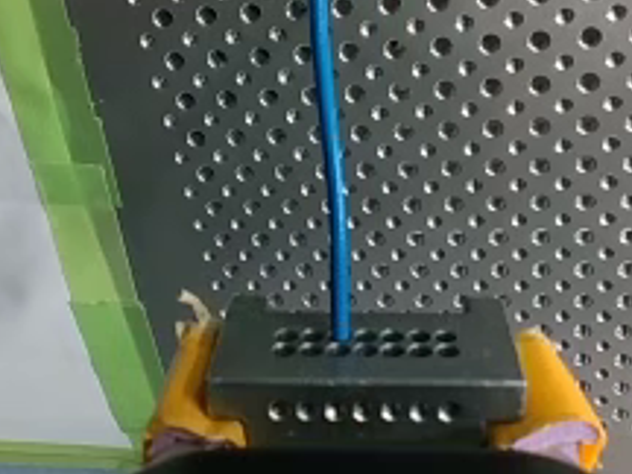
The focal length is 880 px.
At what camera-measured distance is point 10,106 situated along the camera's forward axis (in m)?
0.43

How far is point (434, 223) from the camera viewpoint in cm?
42.6

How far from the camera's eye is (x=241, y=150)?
0.42m

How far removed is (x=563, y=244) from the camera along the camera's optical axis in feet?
1.36

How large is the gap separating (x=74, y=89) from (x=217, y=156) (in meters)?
0.07

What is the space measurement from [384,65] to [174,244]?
0.506 feet

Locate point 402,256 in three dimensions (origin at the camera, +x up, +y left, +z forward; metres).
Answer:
(-0.010, -0.044, 0.442)

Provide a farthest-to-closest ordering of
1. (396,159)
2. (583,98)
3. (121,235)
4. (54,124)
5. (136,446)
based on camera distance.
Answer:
(136,446), (121,235), (54,124), (396,159), (583,98)

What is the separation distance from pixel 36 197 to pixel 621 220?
0.960ft

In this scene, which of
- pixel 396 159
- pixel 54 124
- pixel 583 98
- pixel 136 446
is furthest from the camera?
pixel 136 446

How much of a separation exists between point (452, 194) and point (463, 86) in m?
0.06

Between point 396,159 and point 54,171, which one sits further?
point 54,171

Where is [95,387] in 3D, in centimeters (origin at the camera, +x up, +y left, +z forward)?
(-9.2, 13.5, 54.8)

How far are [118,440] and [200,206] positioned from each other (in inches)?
8.32

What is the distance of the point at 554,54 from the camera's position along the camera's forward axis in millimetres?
361

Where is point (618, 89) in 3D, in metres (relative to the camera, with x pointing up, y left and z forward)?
(0.062, -0.127, 0.364)

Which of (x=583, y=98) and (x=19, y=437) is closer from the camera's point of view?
(x=583, y=98)

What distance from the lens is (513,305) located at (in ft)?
1.46

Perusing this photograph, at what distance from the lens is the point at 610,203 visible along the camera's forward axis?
1.304 ft

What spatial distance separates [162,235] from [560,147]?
0.21 m

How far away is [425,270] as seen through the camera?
441 mm

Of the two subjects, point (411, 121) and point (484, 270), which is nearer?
point (411, 121)

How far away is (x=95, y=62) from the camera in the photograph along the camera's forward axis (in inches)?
16.01
